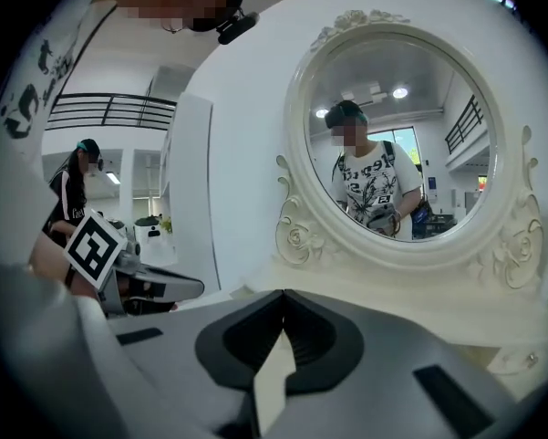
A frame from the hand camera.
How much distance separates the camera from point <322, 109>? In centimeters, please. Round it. ~31 centimetres
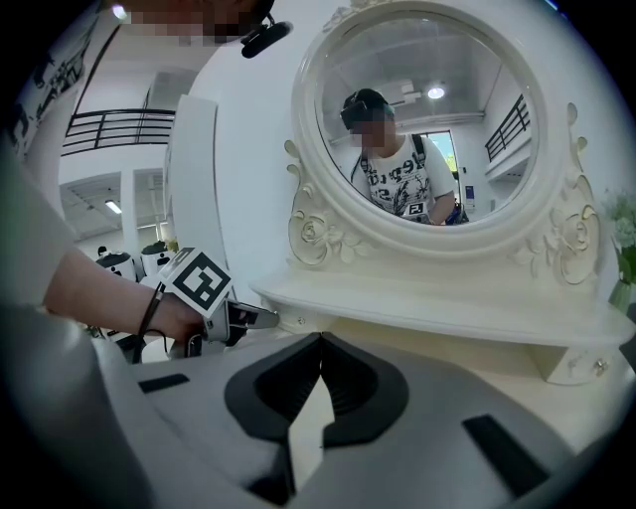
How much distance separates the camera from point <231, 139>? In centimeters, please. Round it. ~57 centimetres
